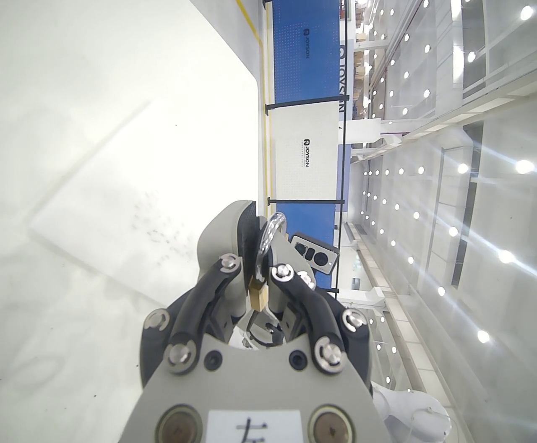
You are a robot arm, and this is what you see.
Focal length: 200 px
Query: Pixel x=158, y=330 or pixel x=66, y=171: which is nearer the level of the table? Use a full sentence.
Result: The one that's lower is pixel x=66, y=171.
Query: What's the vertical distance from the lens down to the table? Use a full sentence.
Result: The camera is 0.213 metres above the table.
